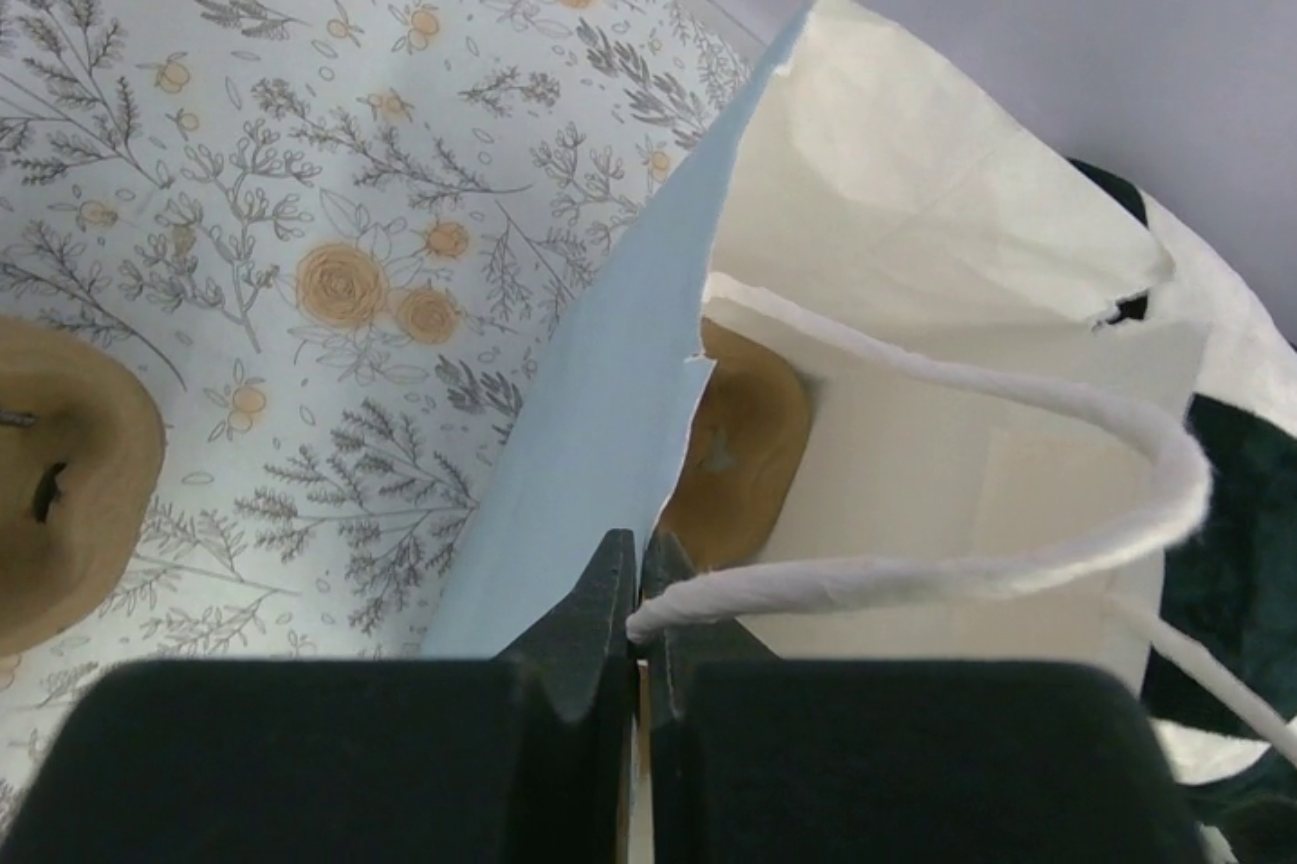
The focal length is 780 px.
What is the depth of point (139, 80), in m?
0.322
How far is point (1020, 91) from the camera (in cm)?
45.6
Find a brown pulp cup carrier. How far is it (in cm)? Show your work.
Position in the image: (24, 421)
Endpoints: (26, 321), (26, 648)
Size in the image = 648 - 321 = 327 px
True size ≈ 10.4 cm
Distance from the camera = focal length · true size / size in the image = 780 · 10.4 / 327 = 24.8 cm
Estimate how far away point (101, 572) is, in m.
0.251
